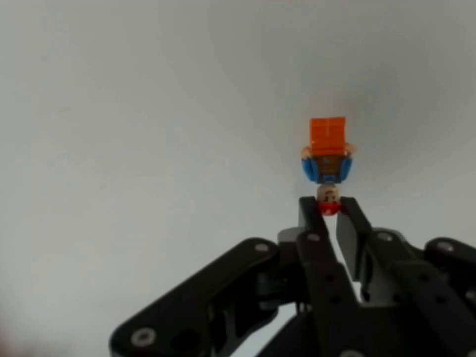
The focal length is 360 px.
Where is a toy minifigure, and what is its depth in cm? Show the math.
Pixel: (328, 166)
Edge pixels: (301, 157), (349, 170)
Size in pixels = sqrt((349 - 301)^2 + (170 - 157)^2) = 50 px
Real size: about 2.2 cm
Depth = focal length * real size / size in pixels = 360 * 2.2 / 50 = 15.8 cm
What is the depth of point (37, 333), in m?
0.212
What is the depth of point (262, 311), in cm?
12.2
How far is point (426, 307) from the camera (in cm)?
8.7
